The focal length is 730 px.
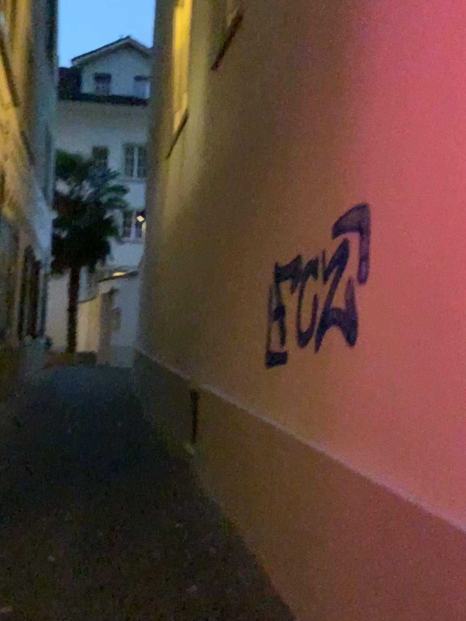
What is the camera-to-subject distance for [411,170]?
2.40 metres

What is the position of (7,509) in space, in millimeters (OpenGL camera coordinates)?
(-1464, -1293, -4633)

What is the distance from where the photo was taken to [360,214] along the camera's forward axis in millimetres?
2817

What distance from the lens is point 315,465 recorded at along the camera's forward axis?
303 centimetres

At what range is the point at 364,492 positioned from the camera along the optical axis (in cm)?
254

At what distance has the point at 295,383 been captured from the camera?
3503 mm

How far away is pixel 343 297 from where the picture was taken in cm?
294

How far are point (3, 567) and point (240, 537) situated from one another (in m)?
1.34

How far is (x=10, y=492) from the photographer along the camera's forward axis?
4917 mm

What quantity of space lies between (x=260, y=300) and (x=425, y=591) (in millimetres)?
2353

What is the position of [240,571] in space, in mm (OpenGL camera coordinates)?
(39, -1360, -3751)

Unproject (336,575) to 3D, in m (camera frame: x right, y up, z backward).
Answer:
(0.40, -1.01, -2.77)

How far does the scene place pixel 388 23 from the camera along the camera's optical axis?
8.75 feet

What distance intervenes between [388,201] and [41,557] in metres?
2.69

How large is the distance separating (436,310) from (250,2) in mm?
3451

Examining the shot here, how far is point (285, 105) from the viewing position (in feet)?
12.9

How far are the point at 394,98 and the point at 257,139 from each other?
6.59 ft
